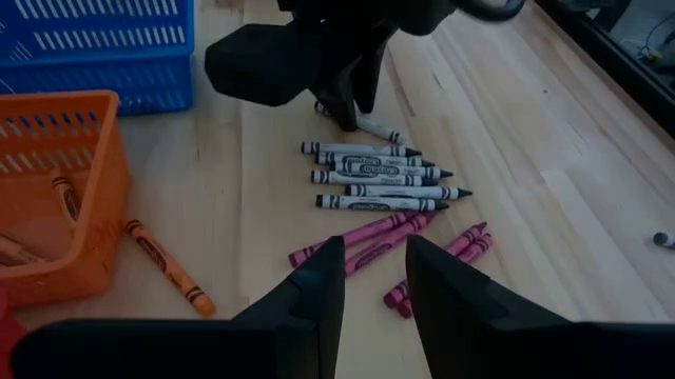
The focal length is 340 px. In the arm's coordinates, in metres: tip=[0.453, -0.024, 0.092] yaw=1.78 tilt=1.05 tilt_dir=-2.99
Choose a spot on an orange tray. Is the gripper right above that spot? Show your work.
Orange tray: at (59, 132)
Where the gripper would land: (342, 339)
Gap right in the image ≈ -0.177 m
Gap up in the image ≈ 0.103 m
Image right, in the arm's axes = (cos(yaw), sin(yaw)) = (cos(1.78), sin(1.78)) = (-0.208, 0.978)
Image up, in the arm's axes = (-sin(yaw), cos(yaw)) = (-0.978, -0.208)
Move = gap right · image right + gap up · image up = -0.177 · (-0.208, 0.978) + 0.103 · (-0.978, -0.208) = (-0.064, -0.195) m
Goal = tip + move = (0.453, -0.024) + (-0.064, -0.195) = (0.389, -0.219) m
Distance to move = √((-0.064)² + (-0.195)²) = 0.205 m
Lined up (within 0.02 m)? 0.205 ≥ 0.02, so no
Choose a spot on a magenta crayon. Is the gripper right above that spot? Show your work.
Magenta crayon: at (394, 237)
Where the gripper would land: (342, 339)
Gap right in the image ≈ 0.033 m
Gap up in the image ≈ 0.062 m
Image right, in the arm's axes = (cos(yaw), sin(yaw)) = (cos(1.78), sin(1.78)) = (-0.208, 0.978)
Image up, in the arm's axes = (-sin(yaw), cos(yaw)) = (-0.978, -0.208)
Move = gap right · image right + gap up · image up = 0.033 · (-0.208, 0.978) + 0.062 · (-0.978, -0.208) = (-0.067, 0.019) m
Goal = tip + move = (0.453, -0.024) + (-0.067, 0.019) = (0.386, -0.005) m
Distance to move = √((-0.067)² + 0.019²) = 0.070 m
Lined up (within 0.02 m)? 0.070 ≥ 0.02, so no
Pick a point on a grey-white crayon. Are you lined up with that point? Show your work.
Grey-white crayon: at (333, 201)
Where the gripper would land: (342, 339)
Gap right in the image ≈ -0.007 m
Gap up in the image ≈ 0.086 m
Image right, in the arm's axes = (cos(yaw), sin(yaw)) = (cos(1.78), sin(1.78)) = (-0.208, 0.978)
Image up, in the arm's axes = (-sin(yaw), cos(yaw)) = (-0.978, -0.208)
Move = gap right · image right + gap up · image up = -0.007 · (-0.208, 0.978) + 0.086 · (-0.978, -0.208) = (-0.083, -0.025) m
Goal = tip + move = (0.453, -0.024) + (-0.083, -0.025) = (0.370, -0.049) m
Distance to move = √((-0.083)² + (-0.025)²) = 0.087 m
Lined up (within 0.02 m)? 0.087 ≥ 0.02, so no
